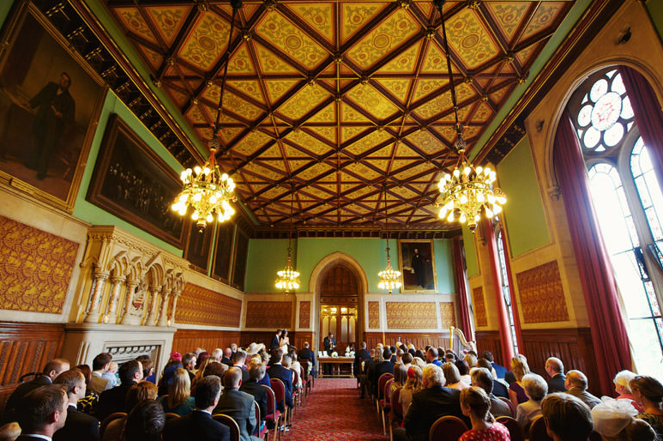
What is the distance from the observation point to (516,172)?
6911mm

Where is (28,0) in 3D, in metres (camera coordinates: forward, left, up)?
(4.09, 3.99, 2.88)

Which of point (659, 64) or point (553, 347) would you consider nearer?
point (659, 64)

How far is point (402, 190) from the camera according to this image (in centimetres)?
1138

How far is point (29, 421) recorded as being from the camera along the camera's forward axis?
1.42 meters

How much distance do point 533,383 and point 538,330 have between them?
3.98 metres

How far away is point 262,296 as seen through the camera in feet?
44.4

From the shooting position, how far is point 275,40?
18.9 feet

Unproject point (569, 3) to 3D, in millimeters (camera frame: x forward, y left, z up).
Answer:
(4993, -3833, 3485)

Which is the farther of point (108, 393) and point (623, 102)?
point (623, 102)

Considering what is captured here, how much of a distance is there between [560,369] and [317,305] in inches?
425

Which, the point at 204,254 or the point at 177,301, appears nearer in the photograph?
the point at 177,301

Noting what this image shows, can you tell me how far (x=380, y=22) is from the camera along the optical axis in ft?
17.6

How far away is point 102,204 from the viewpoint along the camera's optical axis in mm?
5333

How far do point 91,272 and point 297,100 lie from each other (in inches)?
209

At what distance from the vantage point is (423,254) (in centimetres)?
1413

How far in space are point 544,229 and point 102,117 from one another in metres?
8.55

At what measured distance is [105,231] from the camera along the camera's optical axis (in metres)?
5.03

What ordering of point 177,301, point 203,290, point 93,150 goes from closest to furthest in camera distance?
point 93,150, point 177,301, point 203,290

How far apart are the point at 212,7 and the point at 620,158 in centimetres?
766

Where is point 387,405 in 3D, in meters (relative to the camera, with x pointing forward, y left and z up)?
(4.68, -0.88, -2.94)

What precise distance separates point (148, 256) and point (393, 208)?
30.6 feet

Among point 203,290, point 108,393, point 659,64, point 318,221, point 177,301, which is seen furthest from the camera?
point 318,221
